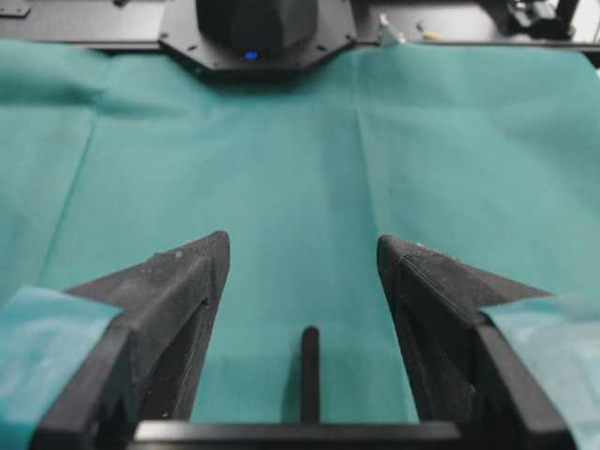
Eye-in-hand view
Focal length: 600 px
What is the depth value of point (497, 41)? 24.7 in
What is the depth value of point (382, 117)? 20.5 in
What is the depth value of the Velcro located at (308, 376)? 13.2 in
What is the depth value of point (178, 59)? 22.8 in
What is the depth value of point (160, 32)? 23.4 in
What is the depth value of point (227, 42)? 22.7 in
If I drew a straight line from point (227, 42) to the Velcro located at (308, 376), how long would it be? 14.3 in
